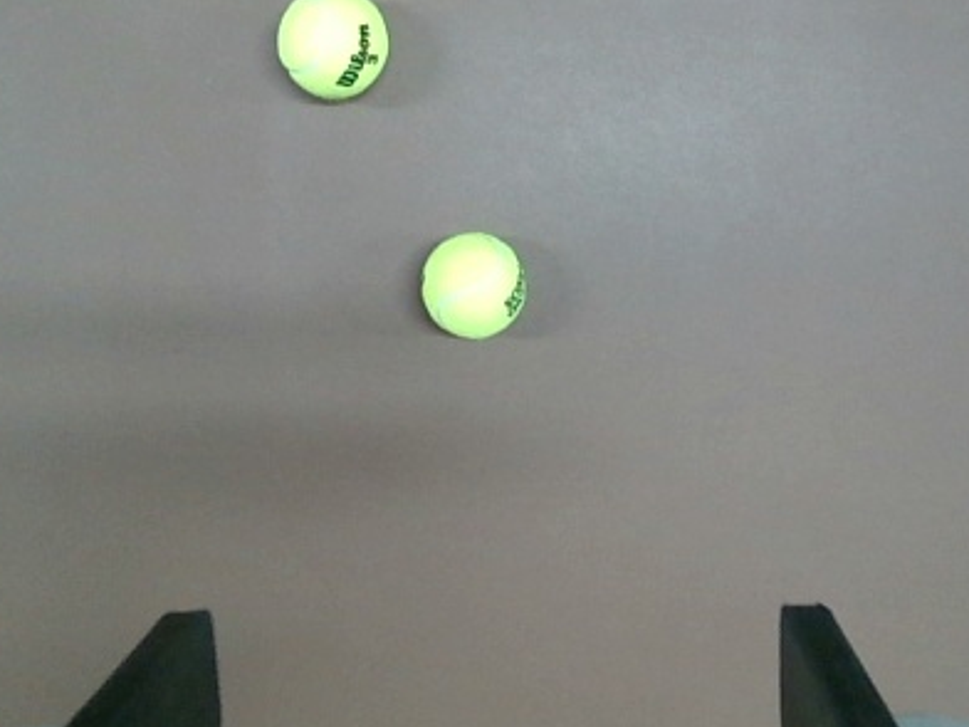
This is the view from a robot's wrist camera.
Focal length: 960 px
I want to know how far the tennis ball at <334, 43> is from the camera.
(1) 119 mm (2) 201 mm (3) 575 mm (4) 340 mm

(3) 575 mm

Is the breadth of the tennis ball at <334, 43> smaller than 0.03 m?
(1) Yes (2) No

(2) No

